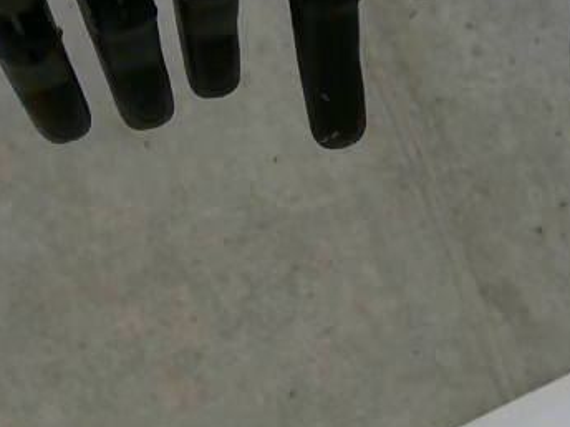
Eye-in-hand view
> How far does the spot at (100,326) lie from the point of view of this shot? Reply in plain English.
Somewhere near 60 cm.
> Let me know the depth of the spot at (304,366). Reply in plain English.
Looks like 62 cm.
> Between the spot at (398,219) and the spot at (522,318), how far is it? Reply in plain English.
It comes to 17 cm.
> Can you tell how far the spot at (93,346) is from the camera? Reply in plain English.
Somewhere near 60 cm.
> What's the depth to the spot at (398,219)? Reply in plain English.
66 cm from the camera.
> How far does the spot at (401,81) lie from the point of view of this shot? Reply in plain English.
68 cm from the camera.
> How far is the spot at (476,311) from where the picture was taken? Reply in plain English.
The spot at (476,311) sits about 65 cm away.
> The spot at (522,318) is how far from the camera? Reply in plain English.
About 66 cm.
